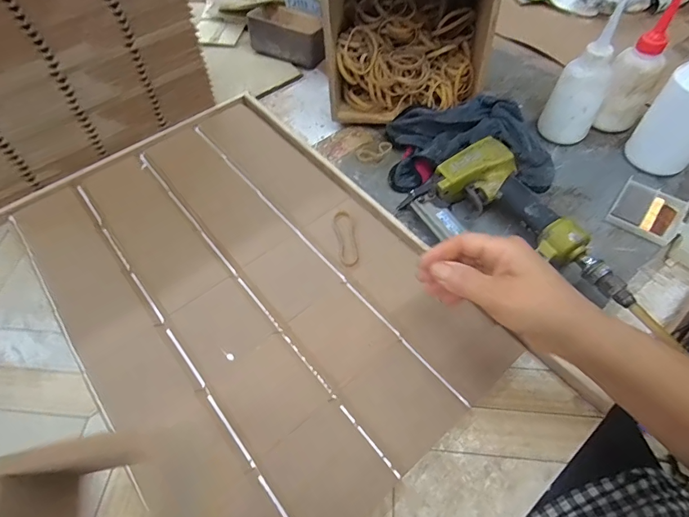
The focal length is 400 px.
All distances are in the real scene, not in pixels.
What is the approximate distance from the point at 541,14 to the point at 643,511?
80.8 centimetres

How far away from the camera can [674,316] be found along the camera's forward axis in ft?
1.331

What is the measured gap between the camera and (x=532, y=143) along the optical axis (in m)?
0.511

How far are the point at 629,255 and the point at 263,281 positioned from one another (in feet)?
1.312

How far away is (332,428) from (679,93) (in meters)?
0.506

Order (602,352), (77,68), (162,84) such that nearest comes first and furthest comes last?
(602,352), (77,68), (162,84)

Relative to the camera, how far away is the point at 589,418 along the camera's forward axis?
1.145 feet

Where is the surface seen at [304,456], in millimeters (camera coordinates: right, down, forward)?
(-34, 168, 338)

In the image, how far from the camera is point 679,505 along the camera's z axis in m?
0.397

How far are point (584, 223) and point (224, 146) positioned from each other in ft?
1.550

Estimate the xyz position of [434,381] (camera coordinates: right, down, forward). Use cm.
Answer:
(8.4, 11.5, 37.0)

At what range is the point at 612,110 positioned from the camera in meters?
0.518

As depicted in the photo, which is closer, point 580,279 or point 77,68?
point 580,279

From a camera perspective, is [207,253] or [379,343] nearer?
[379,343]

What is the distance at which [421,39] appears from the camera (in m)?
0.540

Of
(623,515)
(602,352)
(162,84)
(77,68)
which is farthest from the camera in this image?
(162,84)

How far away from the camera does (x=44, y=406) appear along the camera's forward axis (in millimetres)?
369

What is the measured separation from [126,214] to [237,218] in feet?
0.460

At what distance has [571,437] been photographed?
1.118ft

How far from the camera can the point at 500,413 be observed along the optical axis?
1.165 ft

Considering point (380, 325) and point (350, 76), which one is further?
point (350, 76)

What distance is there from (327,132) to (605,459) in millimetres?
524

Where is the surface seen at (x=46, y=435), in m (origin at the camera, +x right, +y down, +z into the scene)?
(-0.266, 0.158, 0.355)
